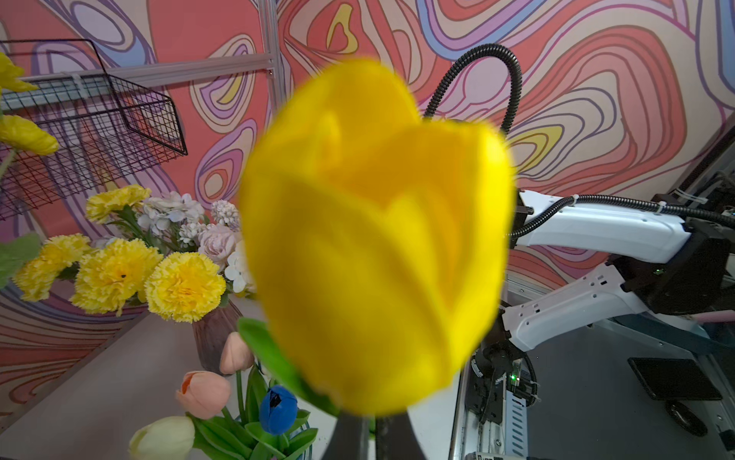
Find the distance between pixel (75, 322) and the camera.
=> about 0.511 meters
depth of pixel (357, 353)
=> about 0.068 meters
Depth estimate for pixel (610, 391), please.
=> about 0.562 meters
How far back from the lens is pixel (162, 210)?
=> about 0.388 meters
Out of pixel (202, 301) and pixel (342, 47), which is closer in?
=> pixel (202, 301)
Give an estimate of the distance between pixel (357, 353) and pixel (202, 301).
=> about 0.283 meters
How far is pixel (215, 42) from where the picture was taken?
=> about 0.600 meters
